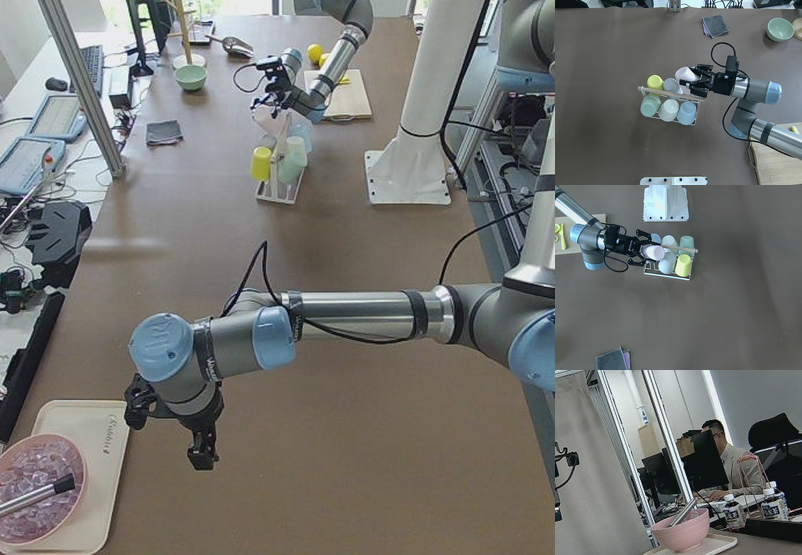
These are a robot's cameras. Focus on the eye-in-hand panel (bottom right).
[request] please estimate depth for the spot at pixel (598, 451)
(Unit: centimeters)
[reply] ~199 cm
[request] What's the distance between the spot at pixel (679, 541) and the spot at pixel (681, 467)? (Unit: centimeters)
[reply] ~36 cm
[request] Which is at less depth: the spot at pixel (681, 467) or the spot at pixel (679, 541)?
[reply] The spot at pixel (679, 541)
